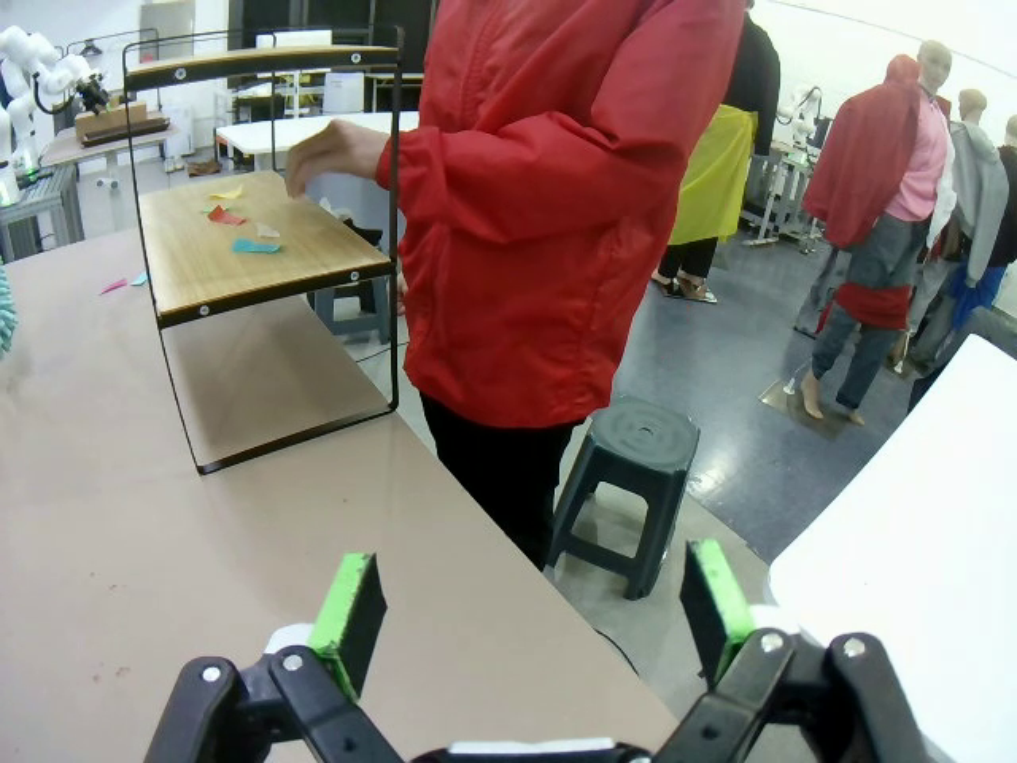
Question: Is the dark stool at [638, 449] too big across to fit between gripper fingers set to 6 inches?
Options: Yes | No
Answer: Yes

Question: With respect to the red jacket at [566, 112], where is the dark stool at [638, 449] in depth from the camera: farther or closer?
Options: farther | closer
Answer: farther

